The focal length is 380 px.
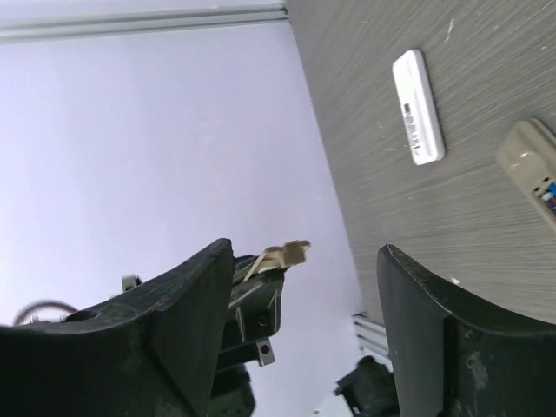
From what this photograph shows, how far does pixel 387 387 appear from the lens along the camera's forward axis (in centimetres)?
48.9

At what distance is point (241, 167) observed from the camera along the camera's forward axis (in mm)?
837

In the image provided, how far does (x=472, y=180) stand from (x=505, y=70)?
4.58 inches

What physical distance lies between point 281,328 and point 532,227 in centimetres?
59.0

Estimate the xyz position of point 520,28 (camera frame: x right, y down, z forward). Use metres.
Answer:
(0.203, -0.151, 0.294)

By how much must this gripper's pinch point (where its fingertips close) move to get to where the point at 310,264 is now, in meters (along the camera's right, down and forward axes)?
(0.064, 0.108, 0.692)

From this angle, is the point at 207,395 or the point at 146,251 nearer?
the point at 207,395

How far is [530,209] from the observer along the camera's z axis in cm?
32.3

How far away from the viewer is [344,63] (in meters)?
0.612

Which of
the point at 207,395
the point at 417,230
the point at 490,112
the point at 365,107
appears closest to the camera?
the point at 207,395

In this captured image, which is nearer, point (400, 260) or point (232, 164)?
point (400, 260)

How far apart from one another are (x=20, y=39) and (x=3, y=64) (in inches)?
2.42

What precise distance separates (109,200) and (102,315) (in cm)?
76.2

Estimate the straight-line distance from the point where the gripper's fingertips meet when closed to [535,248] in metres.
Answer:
0.291

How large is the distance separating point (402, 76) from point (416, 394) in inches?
16.63

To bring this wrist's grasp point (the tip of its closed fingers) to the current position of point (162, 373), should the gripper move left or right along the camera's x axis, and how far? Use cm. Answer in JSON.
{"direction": "left", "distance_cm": 3.5}

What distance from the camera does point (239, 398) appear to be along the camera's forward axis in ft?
1.138

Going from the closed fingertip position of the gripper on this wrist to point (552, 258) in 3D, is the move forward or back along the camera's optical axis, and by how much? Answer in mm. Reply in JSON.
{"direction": "forward", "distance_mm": 162}

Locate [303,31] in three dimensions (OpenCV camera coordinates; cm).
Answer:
(5.2, -35.6, 75.3)

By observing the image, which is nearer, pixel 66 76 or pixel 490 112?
pixel 490 112

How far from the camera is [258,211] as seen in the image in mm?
832

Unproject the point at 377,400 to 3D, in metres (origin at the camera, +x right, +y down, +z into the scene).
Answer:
(0.130, 0.249, 0.476)

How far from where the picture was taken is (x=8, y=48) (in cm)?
78.1

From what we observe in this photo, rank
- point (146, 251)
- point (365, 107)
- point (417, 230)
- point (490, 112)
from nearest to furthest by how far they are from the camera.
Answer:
point (490, 112)
point (417, 230)
point (365, 107)
point (146, 251)

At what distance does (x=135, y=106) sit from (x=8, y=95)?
226mm

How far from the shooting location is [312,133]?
87.6 cm

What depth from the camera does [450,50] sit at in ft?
1.233
